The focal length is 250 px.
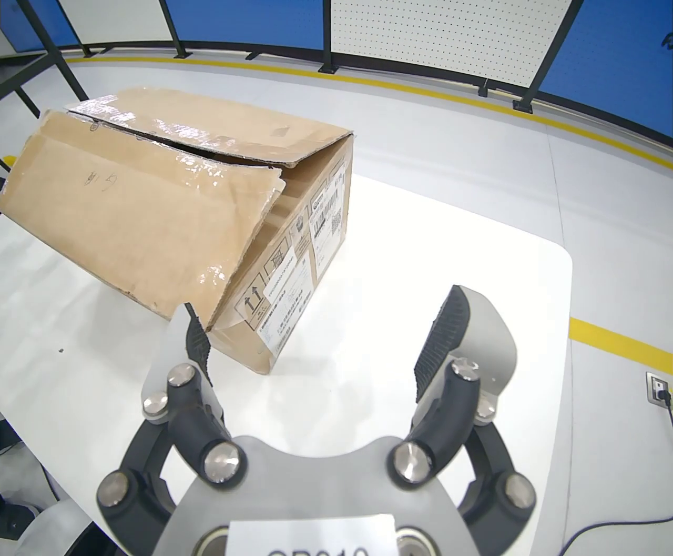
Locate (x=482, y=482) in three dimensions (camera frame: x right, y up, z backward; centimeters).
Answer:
(4.4, -6.0, -6.9)

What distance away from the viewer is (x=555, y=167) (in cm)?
131.1

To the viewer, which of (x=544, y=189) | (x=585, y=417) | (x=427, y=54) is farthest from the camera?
(x=427, y=54)

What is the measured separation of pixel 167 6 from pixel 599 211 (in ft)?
10.998

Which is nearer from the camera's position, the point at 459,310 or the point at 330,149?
the point at 459,310

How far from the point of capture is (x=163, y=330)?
12.92 inches

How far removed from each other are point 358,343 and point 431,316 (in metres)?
0.102

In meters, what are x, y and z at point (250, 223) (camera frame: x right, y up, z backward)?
(-0.053, 0.033, -0.172)

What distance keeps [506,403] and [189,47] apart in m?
3.237

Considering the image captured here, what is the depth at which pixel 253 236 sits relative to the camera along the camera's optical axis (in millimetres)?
170

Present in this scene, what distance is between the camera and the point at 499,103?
5.304ft

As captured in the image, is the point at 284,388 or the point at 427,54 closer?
the point at 284,388

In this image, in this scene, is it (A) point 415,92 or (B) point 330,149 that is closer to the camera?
(B) point 330,149

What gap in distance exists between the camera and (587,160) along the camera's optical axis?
1334 mm

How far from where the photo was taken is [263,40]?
1975 mm

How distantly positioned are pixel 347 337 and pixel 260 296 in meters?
0.149

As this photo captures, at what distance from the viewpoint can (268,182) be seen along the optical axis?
178mm

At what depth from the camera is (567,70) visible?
1370 mm

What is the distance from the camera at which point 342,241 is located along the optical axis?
38.7cm

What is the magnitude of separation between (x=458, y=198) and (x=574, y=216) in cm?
57.0

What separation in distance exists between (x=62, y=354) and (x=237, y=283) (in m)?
0.329

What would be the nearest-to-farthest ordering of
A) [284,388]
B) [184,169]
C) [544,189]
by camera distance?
[184,169], [284,388], [544,189]

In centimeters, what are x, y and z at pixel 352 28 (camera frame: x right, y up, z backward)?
(17.7, 177.2, -172.2)
